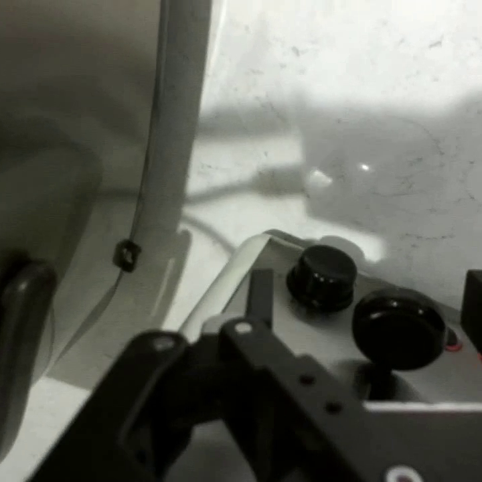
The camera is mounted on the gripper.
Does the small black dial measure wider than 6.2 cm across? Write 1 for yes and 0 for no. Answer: 0
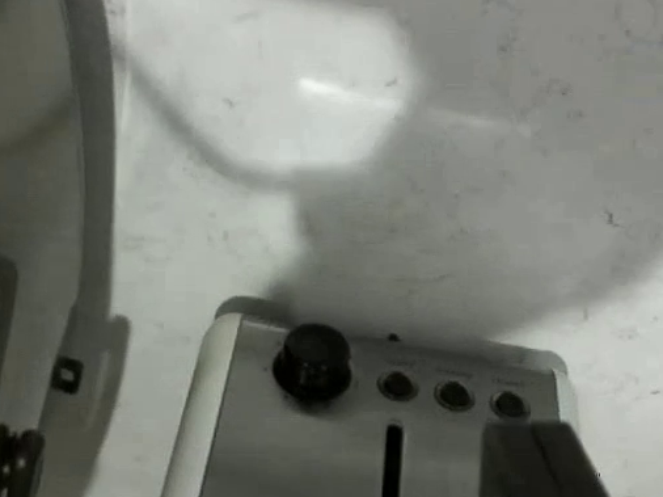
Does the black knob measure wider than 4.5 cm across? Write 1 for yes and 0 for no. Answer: 0
